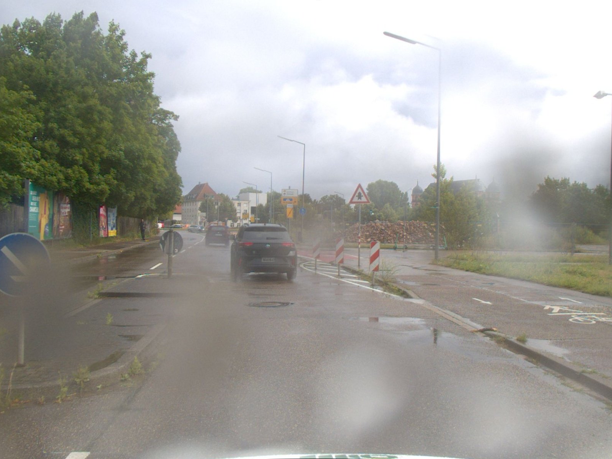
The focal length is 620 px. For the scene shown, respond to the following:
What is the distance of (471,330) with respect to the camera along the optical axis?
9.06 metres

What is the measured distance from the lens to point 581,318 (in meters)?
9.64

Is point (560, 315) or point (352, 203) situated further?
point (352, 203)

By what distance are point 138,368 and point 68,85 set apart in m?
28.8

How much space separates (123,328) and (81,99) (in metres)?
29.2

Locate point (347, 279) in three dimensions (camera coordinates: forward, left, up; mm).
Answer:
(19305, -1300, -1504)

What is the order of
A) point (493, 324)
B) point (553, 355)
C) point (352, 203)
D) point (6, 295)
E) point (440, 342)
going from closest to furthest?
point (6, 295) < point (553, 355) < point (440, 342) < point (493, 324) < point (352, 203)

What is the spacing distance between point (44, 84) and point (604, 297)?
1011 inches

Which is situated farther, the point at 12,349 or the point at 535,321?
the point at 535,321

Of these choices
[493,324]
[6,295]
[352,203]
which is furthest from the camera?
[352,203]

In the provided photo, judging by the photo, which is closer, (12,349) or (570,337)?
(12,349)

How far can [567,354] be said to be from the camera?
281 inches

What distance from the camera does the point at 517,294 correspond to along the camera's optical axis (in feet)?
43.2

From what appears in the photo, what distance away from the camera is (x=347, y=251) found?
19412 mm

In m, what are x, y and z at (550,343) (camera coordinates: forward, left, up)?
(7.82, -3.11, -1.38)

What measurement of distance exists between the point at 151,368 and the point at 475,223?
4336 cm

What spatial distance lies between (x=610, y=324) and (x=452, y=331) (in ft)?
7.81

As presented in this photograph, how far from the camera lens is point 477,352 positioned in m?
7.54

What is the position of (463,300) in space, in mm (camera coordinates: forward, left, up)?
(12521, -3211, -1384)

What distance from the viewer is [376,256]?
16.3 metres

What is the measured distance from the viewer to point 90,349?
6073mm

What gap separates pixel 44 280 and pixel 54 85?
86.2ft

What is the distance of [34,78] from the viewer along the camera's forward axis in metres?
28.8
